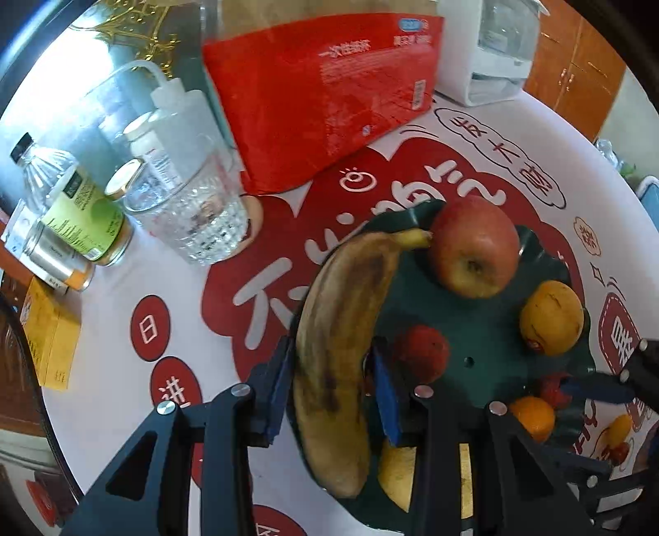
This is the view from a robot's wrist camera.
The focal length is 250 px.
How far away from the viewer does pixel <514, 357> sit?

14.1 centimetres

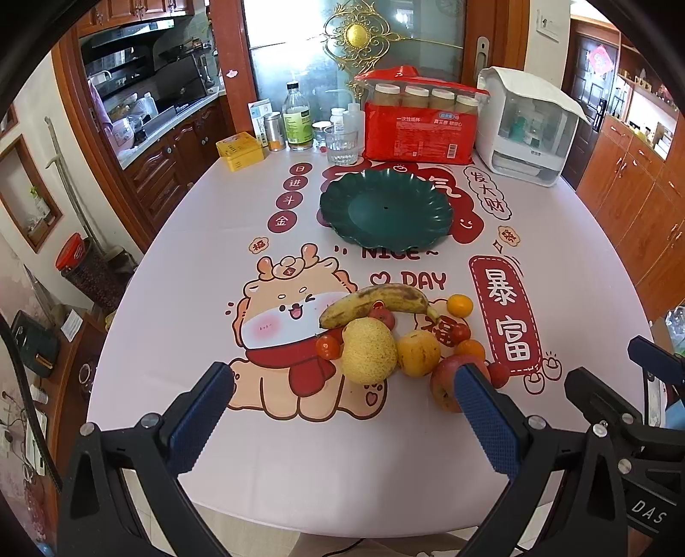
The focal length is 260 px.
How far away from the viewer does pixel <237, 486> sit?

22.3 centimetres

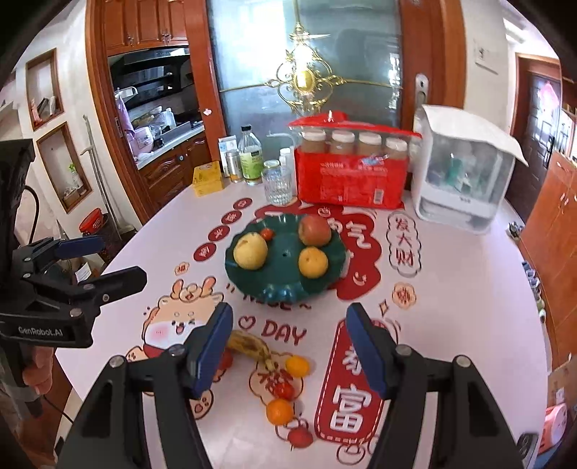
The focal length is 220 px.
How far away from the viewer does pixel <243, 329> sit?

34.7 centimetres

